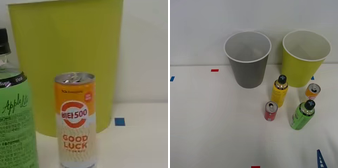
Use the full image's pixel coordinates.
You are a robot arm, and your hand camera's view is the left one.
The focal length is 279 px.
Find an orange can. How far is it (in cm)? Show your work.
Pixel: (75, 122)
Edges: (56, 124), (95, 124)
Size in pixels = 95 - 56 = 39 px
Real size ≈ 5.2 cm
Depth = focal length × real size / size in pixels = 279 × 5.2 / 39 = 37.2 cm
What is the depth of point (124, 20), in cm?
56.6
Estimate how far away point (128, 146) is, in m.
0.45
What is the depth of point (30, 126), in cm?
25.7
